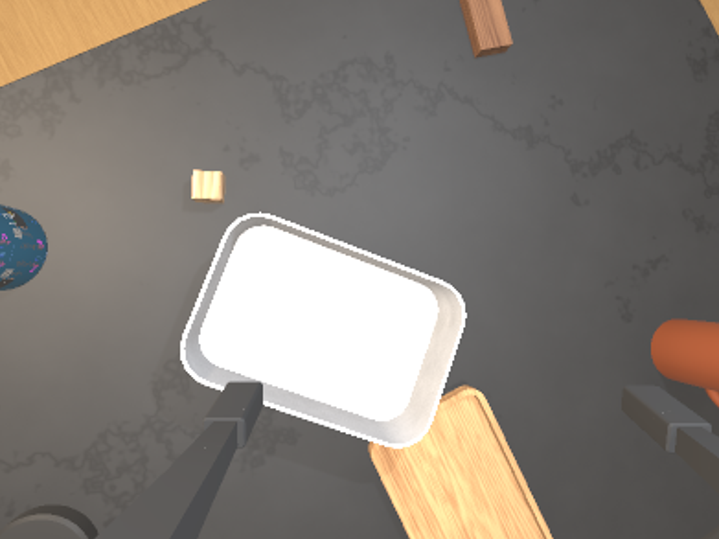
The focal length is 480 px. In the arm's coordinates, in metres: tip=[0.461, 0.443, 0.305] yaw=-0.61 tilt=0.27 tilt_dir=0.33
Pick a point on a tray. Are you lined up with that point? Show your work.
Tray: pixel (469, 512)
Where the gripper would land: (333, 314)
Offset right in the image ≈ 0.136 m
Offset up in the image ≈ -0.193 m
Image right, in the arm's axes = (cos(yaw), sin(yaw)) = (cos(-0.61), sin(-0.61)) = (0.820, -0.573)
Image up, in the arm's axes = (-sin(yaw), cos(yaw)) = (0.573, 0.820)
Move = offset right * image right + offset up * image up = 0.136 * (0.820, -0.573) + (-0.193) * (0.573, 0.820) = (0.001, -0.236) m
New position = tip + move = (0.461, 0.443) + (0.001, -0.236) = (0.462, 0.207) m
Length of the move = sqrt(0.001^2 + (-0.236)^2) = 0.236 m
Lined up (within 0.02 m)? 0.236 >= 0.02, so no
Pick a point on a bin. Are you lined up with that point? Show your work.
Bin: pixel (324, 330)
Where the gripper would land: (333, 314)
Offset right in the image ≈ -0.008 m
Offset up in the image ≈ -0.015 m
Image right, in the arm's axes = (cos(yaw), sin(yaw)) = (cos(-0.61), sin(-0.61)) = (0.820, -0.573)
Image up, in the arm's axes = (-sin(yaw), cos(yaw)) = (0.573, 0.820)
Move = offset right * image right + offset up * image up = -0.008 * (0.820, -0.573) + (-0.015) * (0.573, 0.820) = (-0.015, -0.008) m
New position = tip + move = (0.461, 0.443) + (-0.015, -0.008) = (0.446, 0.435) m
Length of the move = sqrt((-0.015)^2 + (-0.008)^2) = 0.017 m
Lined up (within 0.02 m)? 0.017 < 0.02, so yes
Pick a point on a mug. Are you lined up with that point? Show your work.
Mug: pixel (705, 361)
Where the gripper would land: (333, 314)
Offset right in the image ≈ 0.342 m
Offset up in the image ≈ -0.040 m
Image right, in the arm's axes = (cos(yaw), sin(yaw)) = (cos(-0.61), sin(-0.61)) = (0.820, -0.573)
Image up, in the arm's axes = (-sin(yaw), cos(yaw)) = (0.573, 0.820)
Move = offset right * image right + offset up * image up = 0.342 * (0.820, -0.573) + (-0.040) * (0.573, 0.820) = (0.258, -0.229) m
New position = tip + move = (0.461, 0.443) + (0.258, -0.229) = (0.719, 0.214) m
Length of the move = sqrt(0.258^2 + (-0.229)^2) = 0.345 m
Lined up (within 0.02 m)? 0.345 >= 0.02, so no
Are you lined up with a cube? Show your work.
Cube: pixel (208, 186)
Where the gripper would land: (333, 314)
Offset right in the image ≈ -0.116 m
Offset up in the image ≈ 0.117 m
Image right, in the arm's axes = (cos(yaw), sin(yaw)) = (cos(-0.61), sin(-0.61)) = (0.820, -0.573)
Image up, in the arm's axes = (-sin(yaw), cos(yaw)) = (0.573, 0.820)
Move = offset right * image right + offset up * image up = -0.116 * (0.820, -0.573) + 0.117 * (0.573, 0.820) = (-0.028, 0.162) m
New position = tip + move = (0.461, 0.443) + (-0.028, 0.162) = (0.433, 0.605) m
Length of the move = sqrt((-0.028)^2 + 0.162^2) = 0.164 m
Lined up (within 0.02 m)? 0.164 >= 0.02, so no
